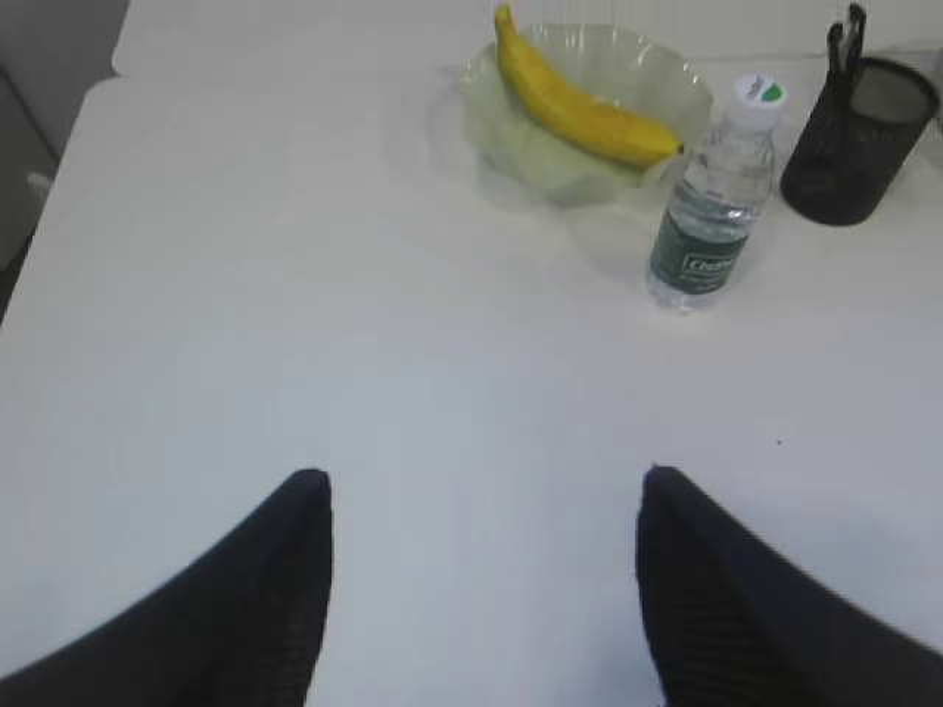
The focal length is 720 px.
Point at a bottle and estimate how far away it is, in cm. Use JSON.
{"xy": [715, 214], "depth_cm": 47.1}
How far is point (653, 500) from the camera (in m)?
0.11
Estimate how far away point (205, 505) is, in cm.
46.5
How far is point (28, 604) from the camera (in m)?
0.43
